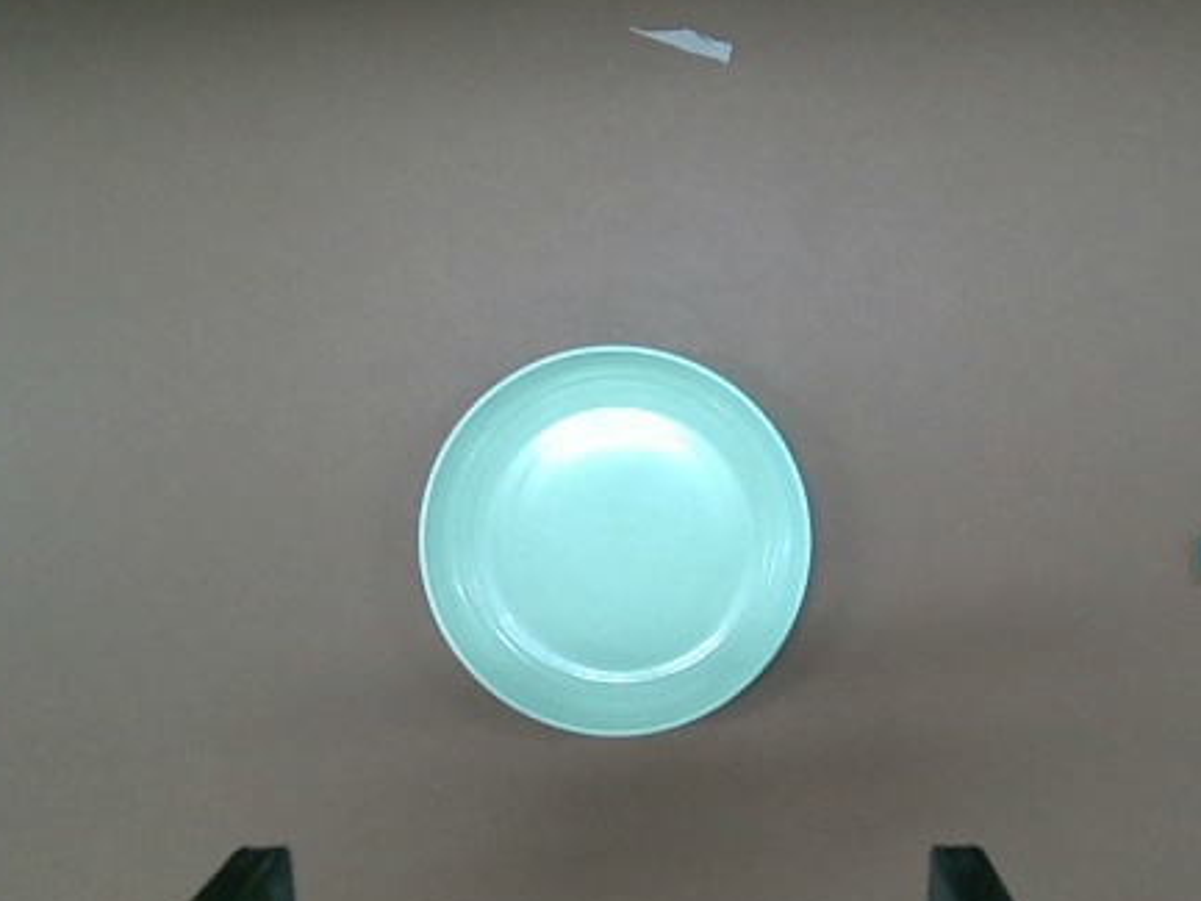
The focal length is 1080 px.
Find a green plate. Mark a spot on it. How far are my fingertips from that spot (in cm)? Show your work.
Where the fingertips would meet: pixel (615, 870), depth ≈ 16.4 cm
Green plate: pixel (614, 544), depth ≈ 56.3 cm
Forward = object depth - fingertip depth = 56.3 - 16.4 = 39.9 cm
Right of the fingertips ≈ -2.5 cm
Down from the fingertips ≈ -2.0 cm
Total distance = √(forward² + right² + down²) = √(39.9² + (-2.5)² + (-2.0)²) = 40.0 cm
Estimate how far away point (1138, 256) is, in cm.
56.2
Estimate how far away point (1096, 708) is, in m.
0.566
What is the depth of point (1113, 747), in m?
0.566
